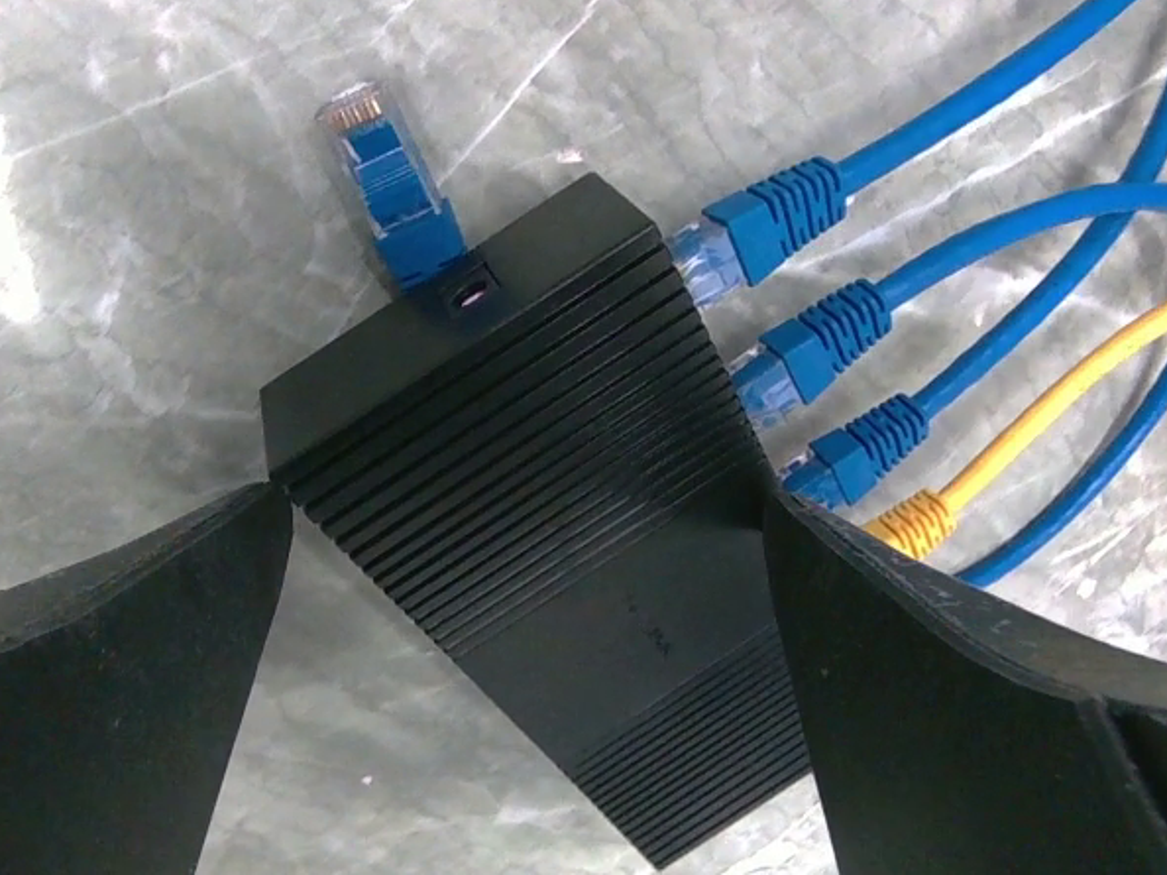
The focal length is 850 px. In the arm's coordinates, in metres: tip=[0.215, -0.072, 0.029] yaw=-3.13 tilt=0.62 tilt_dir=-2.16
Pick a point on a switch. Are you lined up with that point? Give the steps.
Switch: pixel (553, 504)
Going straight down, the gripper lands at: (523, 507)
Gap right in the image ≈ 0.002 m
Gap up in the image ≈ 0.005 m
Image right, in the arm's axes = (cos(yaw), sin(yaw)) = (cos(-3.13), sin(-3.13)) = (-1.000, -0.012)
Image up, in the arm's axes = (-sin(yaw), cos(yaw)) = (0.012, -1.000)
Move = gap right * image right + gap up * image up = 0.002 * (-1.000, -0.012) + 0.005 * (0.012, -1.000) = (-0.002, -0.005) m
New position = tip + move = (0.215, -0.072) + (-0.002, -0.005) = (0.213, -0.077) m
Distance to move = sqrt((-0.002)^2 + (-0.005)^2) = 0.005 m
Lined up (within 0.02 m)? 0.005 < 0.02, so yes
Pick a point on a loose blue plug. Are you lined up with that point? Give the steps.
Loose blue plug: pixel (380, 177)
Going straight down, the gripper lands at: (523, 507)
Gap right in the image ≈ -0.018 m
Gap up in the image ≈ 0.055 m
Image right, in the arm's axes = (cos(yaw), sin(yaw)) = (cos(-3.13), sin(-3.13)) = (-1.000, -0.012)
Image up, in the arm's axes = (-sin(yaw), cos(yaw)) = (0.012, -1.000)
Move = gap right * image right + gap up * image up = -0.018 * (-1.000, -0.012) + 0.055 * (0.012, -1.000) = (0.019, -0.055) m
New position = tip + move = (0.215, -0.072) + (0.019, -0.055) = (0.234, -0.127) m
Distance to move = sqrt(0.019^2 + (-0.055)^2) = 0.058 m
Lined up (within 0.02 m)? 0.058 >= 0.02, so no
